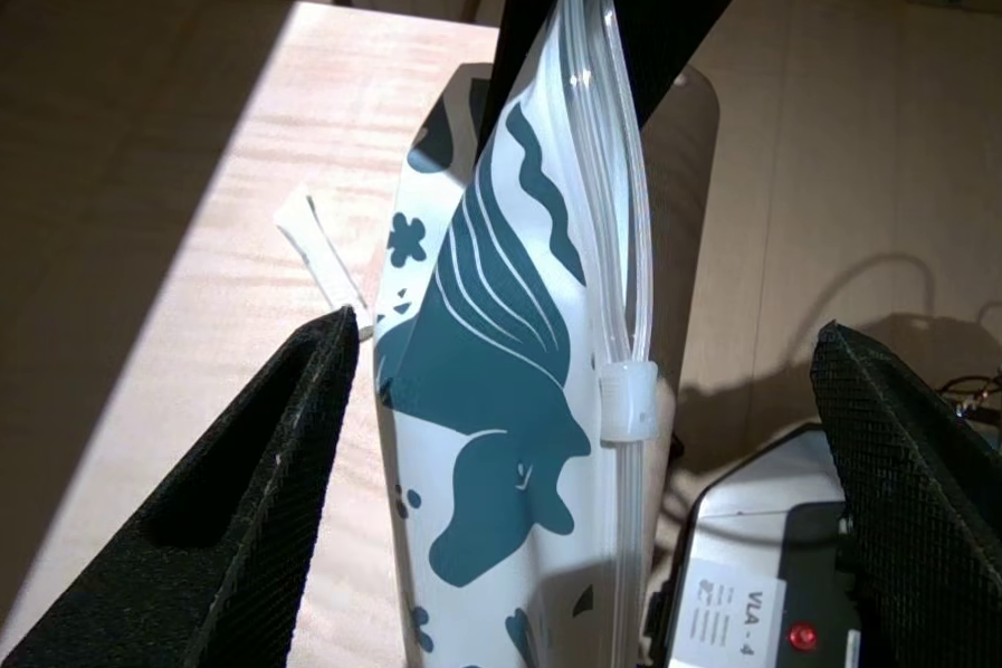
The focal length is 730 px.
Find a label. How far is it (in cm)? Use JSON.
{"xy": [733, 600], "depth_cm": 73.1}
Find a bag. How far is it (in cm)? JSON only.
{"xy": [514, 374], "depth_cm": 13.2}
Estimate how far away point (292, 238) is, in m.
0.305
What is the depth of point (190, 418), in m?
0.280
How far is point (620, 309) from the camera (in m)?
0.120
